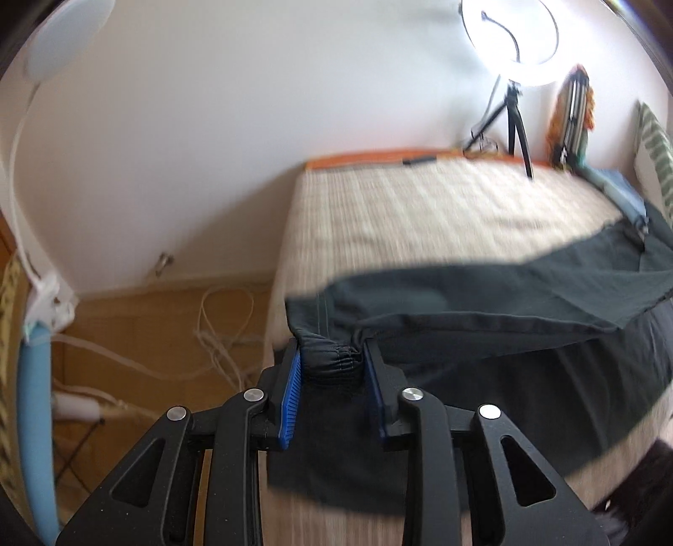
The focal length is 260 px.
How far away from the viewer does the checked bed at [421, 210] sit (m)? Number only.
0.302
Distance of the point at [380, 153] from the lens (m)? Number only.
0.476
Where along the depth axis is the point at [464, 247], counting from the camera (m)? Number only.
0.247
dist the point at [324, 56] to the checked bed at [421, 210] (m)? Number only.
0.358
Is the point at [210, 186] nearer to the camera than the point at [479, 373], or the other way round?
point at [479, 373]
Which is the closer of the two, the point at [253, 198] or the point at [324, 56]?
point at [324, 56]
Tell me how far it is between the point at [262, 286] and the point at [253, 198]. Give it in m. Number only.
0.286
Report the depth value at the point at [262, 286]. Give it in m. Number only.
0.765
